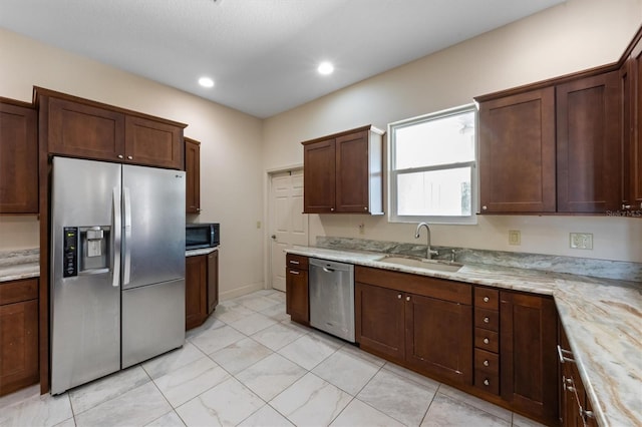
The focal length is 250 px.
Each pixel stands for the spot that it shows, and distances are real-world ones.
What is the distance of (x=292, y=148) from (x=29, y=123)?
281 cm

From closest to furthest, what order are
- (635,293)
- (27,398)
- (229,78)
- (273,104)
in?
(635,293)
(27,398)
(229,78)
(273,104)

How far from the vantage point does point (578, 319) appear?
120 centimetres

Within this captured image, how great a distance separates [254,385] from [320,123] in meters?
3.22

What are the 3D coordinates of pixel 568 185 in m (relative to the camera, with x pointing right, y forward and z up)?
(1.73, 1.77, 0.19)

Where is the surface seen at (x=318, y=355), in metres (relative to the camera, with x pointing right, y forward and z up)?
(-0.02, 2.50, -1.40)

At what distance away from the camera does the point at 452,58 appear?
101 inches

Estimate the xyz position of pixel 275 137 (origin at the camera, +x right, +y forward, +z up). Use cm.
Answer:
(-78, 435, 130)

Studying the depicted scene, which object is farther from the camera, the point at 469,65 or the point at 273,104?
the point at 273,104

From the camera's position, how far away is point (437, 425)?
167 centimetres

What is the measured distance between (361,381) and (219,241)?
2.41m

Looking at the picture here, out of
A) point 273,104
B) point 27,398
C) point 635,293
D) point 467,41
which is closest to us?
point 635,293

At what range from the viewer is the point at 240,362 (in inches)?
93.7

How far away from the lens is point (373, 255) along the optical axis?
291 centimetres

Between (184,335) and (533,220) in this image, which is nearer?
(533,220)

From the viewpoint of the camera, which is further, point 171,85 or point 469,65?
point 171,85

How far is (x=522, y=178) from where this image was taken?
193 cm

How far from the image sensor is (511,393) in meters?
1.74

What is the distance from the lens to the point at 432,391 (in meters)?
1.99

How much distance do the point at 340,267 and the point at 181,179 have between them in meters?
1.85

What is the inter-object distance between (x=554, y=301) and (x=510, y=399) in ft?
2.55

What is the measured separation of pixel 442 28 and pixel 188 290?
3.71m

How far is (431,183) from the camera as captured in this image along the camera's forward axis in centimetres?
279
